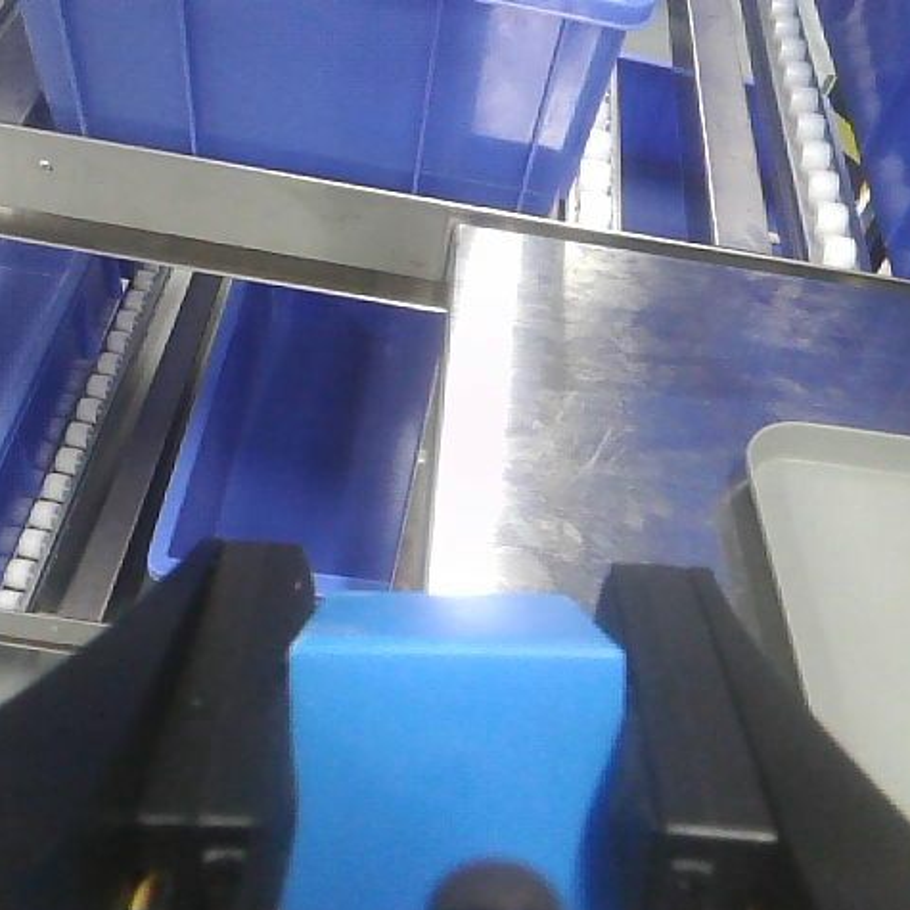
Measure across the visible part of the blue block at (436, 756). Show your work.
Actual size ≈ 3.1 cm
Edges: (296, 753), (610, 761)
Size in the image = √((610 - 296)² + (761 - 753)²) = 314 px
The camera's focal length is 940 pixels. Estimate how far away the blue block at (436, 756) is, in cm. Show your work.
Distance from the camera = focal length × actual size / size in the image = 940 × 3.1 / 314 = 9.3 cm
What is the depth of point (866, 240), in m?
0.664
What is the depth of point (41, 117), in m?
0.586
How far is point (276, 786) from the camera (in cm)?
8.2
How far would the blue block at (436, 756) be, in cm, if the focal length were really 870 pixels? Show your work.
Distance from the camera = focal length × actual size / size in the image = 870 × 3.1 / 314 = 8.6 cm
